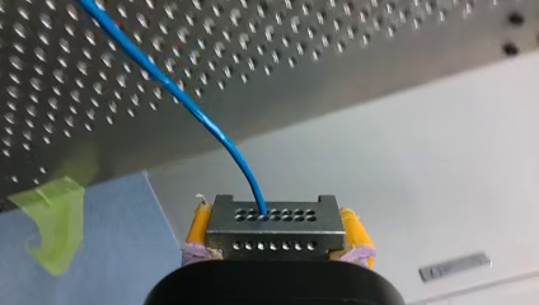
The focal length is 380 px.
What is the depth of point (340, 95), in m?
0.339
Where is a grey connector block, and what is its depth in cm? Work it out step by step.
Pixel: (273, 238)
Edges: (207, 226), (343, 228)
Size in the image = √((343 − 207)² + (228 − 226)²) = 136 px
Actual size ≈ 4.0 cm
Distance = focal length × actual size ÷ size in the image = 380 × 4.0 ÷ 136 = 11.2 cm
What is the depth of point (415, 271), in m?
0.687
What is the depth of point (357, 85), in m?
0.332
